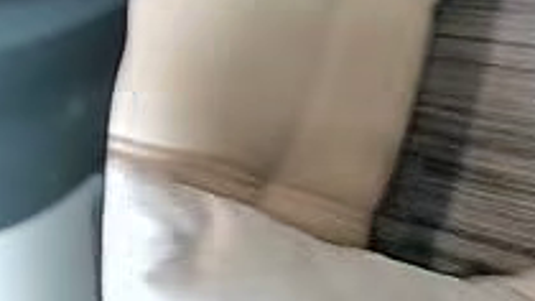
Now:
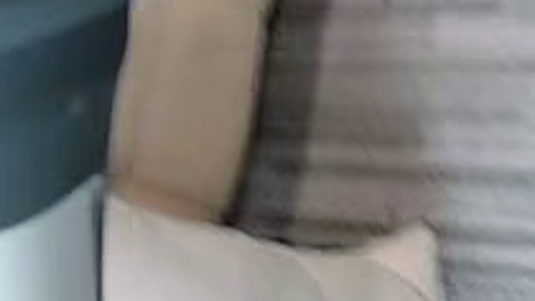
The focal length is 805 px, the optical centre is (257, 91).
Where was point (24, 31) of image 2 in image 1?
on the gripper
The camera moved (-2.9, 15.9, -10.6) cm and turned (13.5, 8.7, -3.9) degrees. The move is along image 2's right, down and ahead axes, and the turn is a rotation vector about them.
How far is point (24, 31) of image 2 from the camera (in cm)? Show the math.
Match in image 1: it moves with the camera, so can't triangulate
Depth by eye ≈ 6.1 cm
